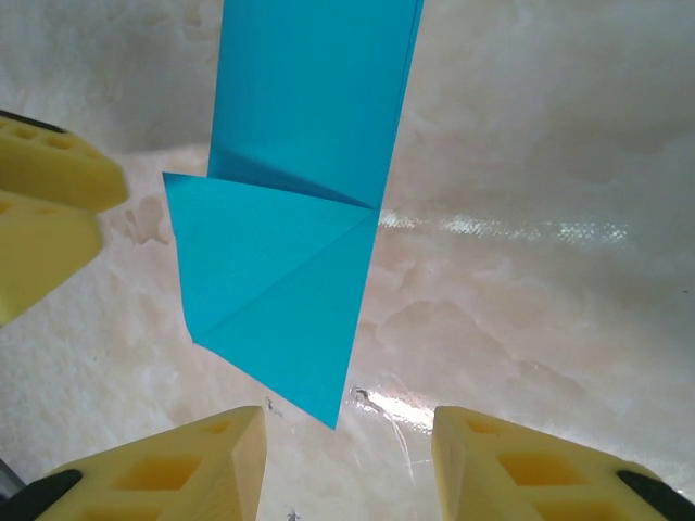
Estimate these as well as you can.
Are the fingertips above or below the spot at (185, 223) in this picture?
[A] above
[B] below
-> B
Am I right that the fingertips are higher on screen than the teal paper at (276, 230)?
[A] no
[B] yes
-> A
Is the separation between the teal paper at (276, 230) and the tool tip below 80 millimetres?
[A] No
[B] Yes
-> A
